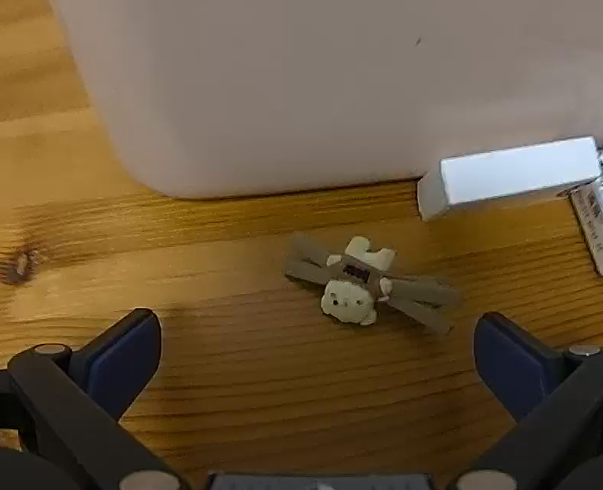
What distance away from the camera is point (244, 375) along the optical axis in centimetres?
17.1

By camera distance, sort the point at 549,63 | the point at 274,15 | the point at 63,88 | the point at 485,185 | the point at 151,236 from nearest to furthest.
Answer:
the point at 274,15 < the point at 549,63 < the point at 485,185 < the point at 151,236 < the point at 63,88

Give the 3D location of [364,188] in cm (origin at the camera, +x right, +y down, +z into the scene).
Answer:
(2.3, -2.1, 20.7)

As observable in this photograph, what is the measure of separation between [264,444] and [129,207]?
9.8 centimetres

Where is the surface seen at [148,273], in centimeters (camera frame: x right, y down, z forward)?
(-5.1, 1.0, 18.9)

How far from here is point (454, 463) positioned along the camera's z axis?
0.16m

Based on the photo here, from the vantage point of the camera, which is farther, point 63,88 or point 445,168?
point 63,88

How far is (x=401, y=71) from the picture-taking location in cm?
14.6

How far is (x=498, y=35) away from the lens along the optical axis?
138 mm

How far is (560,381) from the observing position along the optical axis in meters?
0.10

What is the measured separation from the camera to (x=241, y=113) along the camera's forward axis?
0.510 feet

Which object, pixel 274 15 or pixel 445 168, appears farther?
pixel 445 168

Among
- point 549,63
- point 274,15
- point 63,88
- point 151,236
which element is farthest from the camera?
point 63,88

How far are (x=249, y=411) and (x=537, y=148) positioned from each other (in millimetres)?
124

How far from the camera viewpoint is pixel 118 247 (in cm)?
19.4

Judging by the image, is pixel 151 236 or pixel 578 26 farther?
pixel 151 236

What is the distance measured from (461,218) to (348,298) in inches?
2.24

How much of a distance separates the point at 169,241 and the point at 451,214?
0.10 metres

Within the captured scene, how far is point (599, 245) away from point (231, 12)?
0.15 meters

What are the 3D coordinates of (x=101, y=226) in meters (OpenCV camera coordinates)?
(-0.072, -0.006, 0.198)

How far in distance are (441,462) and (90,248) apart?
5.34 inches

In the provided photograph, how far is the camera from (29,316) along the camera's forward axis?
0.18 metres

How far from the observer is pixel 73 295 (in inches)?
7.24
